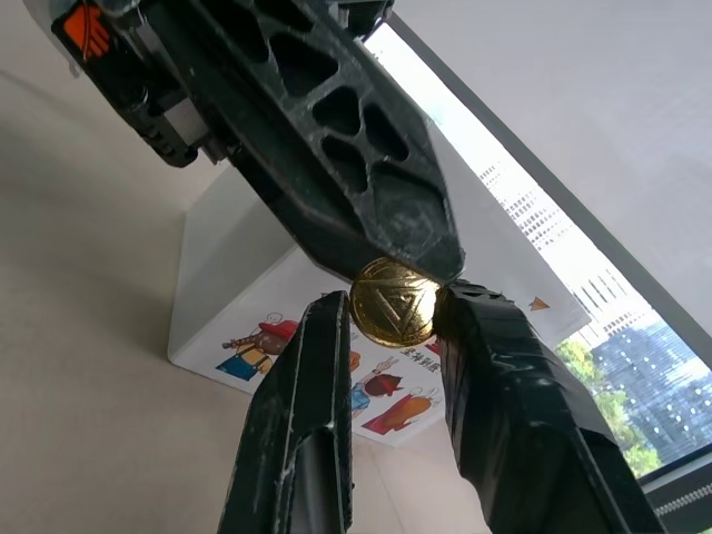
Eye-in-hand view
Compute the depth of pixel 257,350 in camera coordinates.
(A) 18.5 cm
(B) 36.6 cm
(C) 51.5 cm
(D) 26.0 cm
A
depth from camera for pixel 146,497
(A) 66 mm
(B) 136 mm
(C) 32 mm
B
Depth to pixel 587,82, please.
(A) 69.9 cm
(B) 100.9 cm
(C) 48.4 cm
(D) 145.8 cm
A
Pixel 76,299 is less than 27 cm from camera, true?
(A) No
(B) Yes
B
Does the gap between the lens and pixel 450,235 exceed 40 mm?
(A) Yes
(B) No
A
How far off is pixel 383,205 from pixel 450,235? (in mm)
13 mm.
